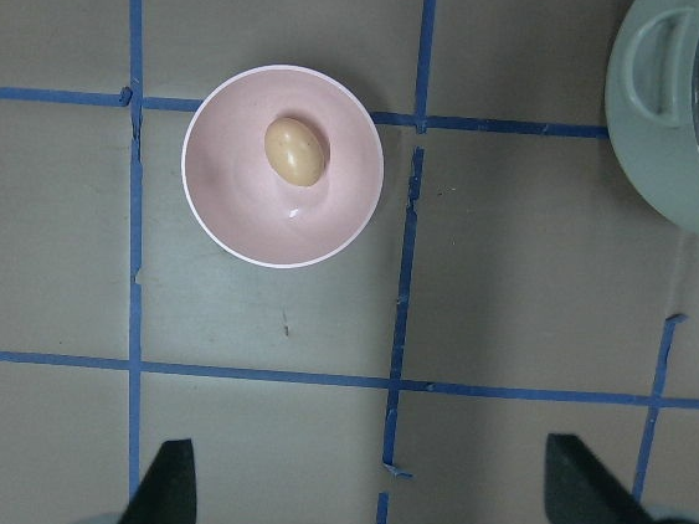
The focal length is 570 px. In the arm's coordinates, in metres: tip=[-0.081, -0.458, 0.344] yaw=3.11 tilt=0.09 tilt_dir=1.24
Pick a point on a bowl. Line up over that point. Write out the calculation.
Bowl: pixel (243, 195)
Where the gripper would land: (346, 235)
Offset right in the picture ≈ -0.086 m
Offset up in the picture ≈ 0.037 m
Picture right, in the arm's axes = (cos(yaw), sin(yaw)) = (cos(3.11), sin(3.11)) = (-1.000, 0.032)
Picture up, in the arm's axes = (-sin(yaw), cos(yaw)) = (-0.032, -1.000)
Move = offset right · picture right + offset up · picture up = -0.086 · (-1.000, 0.032) + 0.037 · (-0.032, -1.000) = (0.085, -0.040) m
New position = tip + move = (-0.081, -0.458) + (0.085, -0.040) = (0.004, -0.498) m
Distance to move = √(0.085² + (-0.040)²) = 0.094 m
Lined up already (within 0.02 m)? 0.094 ≥ 0.02, so no
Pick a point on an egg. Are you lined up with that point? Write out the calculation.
Egg: pixel (296, 150)
Where the gripper would land: (346, 235)
Offset right in the picture ≈ -0.039 m
Offset up in the picture ≈ 0.075 m
Picture right, in the arm's axes = (cos(yaw), sin(yaw)) = (cos(3.11), sin(3.11)) = (-1.000, 0.032)
Picture up, in the arm's axes = (-sin(yaw), cos(yaw)) = (-0.032, -1.000)
Move = offset right · picture right + offset up · picture up = -0.039 · (-1.000, 0.032) + 0.075 · (-0.032, -1.000) = (0.037, -0.076) m
New position = tip + move = (-0.081, -0.458) + (0.037, -0.076) = (-0.044, -0.534) m
Distance to move = √(0.037² + (-0.076)²) = 0.085 m
Lined up (within 0.02 m)? 0.085 ≥ 0.02, so no
